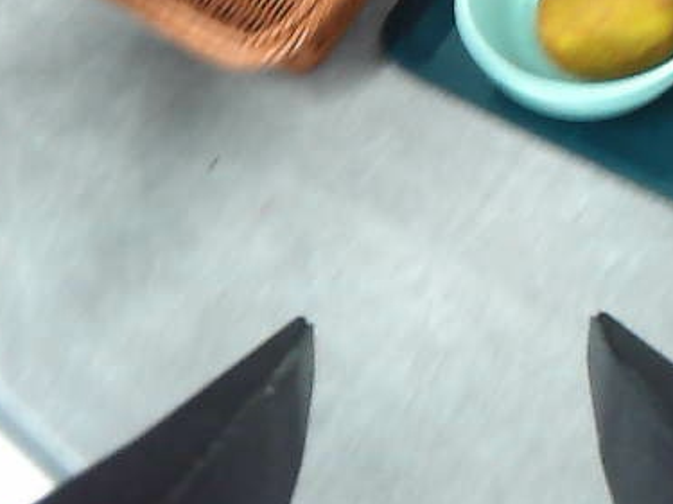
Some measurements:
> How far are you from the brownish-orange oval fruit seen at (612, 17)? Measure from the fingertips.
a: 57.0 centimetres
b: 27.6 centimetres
b
